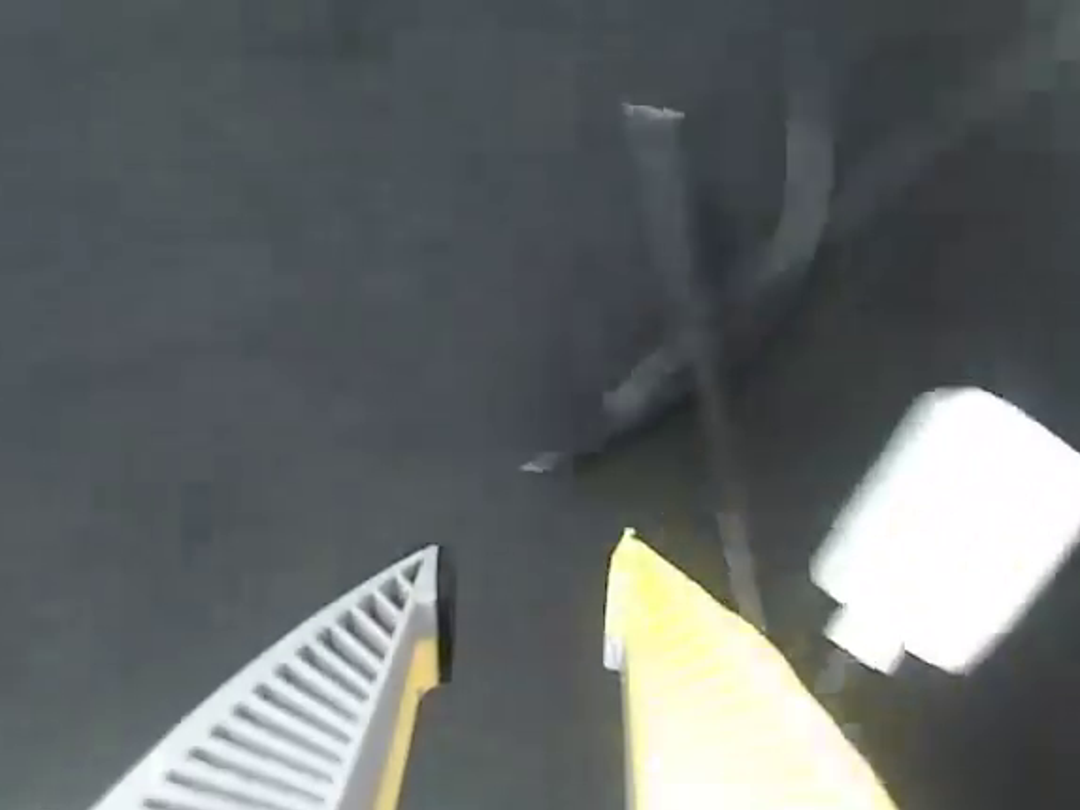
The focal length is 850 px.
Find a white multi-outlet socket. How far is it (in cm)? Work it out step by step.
Pixel: (956, 528)
Endpoints: (859, 660), (1035, 420)
Span in pixels = sqrt((1035 - 859)^2 + (660 - 420)^2) = 298 px
Physical span ≈ 6.2 cm
Depth = focal length * physical span / span in pixels = 850 * 6.2 / 298 = 17.7 cm
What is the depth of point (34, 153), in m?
0.190
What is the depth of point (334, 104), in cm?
18.7
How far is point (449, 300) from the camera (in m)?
0.186
